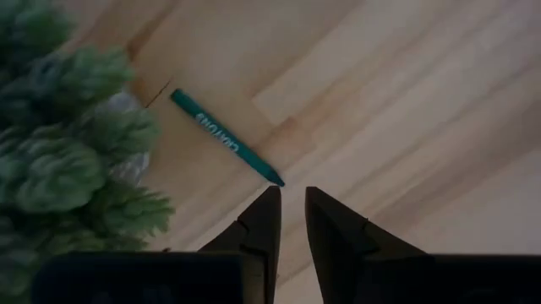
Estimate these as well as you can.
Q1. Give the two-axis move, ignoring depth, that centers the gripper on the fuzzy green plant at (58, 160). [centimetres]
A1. 6.5 left, then 3.0 up

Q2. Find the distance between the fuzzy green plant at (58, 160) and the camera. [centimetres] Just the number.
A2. 7.0

